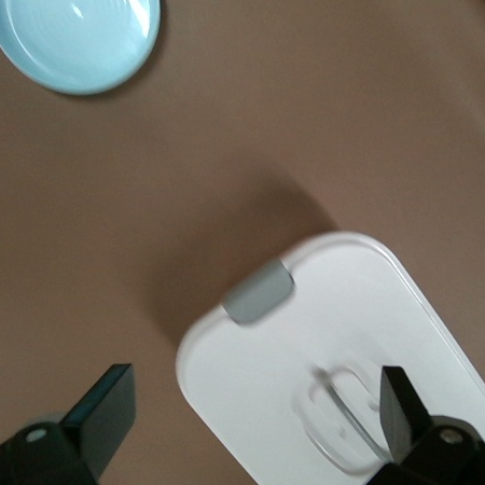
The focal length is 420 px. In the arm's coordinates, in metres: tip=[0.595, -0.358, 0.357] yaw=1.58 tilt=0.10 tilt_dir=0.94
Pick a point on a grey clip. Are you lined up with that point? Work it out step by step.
Grey clip: at (258, 292)
Spot straight below the gripper: (253, 239)
Offset right in the picture: about 0.003 m
Offset up in the picture: about -0.021 m
Picture right, in the arm's axes = (cos(yaw), sin(yaw)) = (cos(1.58), sin(1.58)) = (-0.009, 1.000)
Picture up, in the arm's axes = (-sin(yaw), cos(yaw)) = (-1.000, -0.009)
Move = offset right * picture right + offset up * picture up = 0.003 * (-0.009, 1.000) + (-0.021) * (-1.000, -0.009) = (0.021, 0.003) m
Target = tip + move = (0.595, -0.358) + (0.021, 0.003) = (0.616, -0.355) m
Distance to move = sqrt(0.021^2 + 0.003^2) = 0.021 m
Lined up (within 0.02 m)? 0.021 >= 0.02, so no
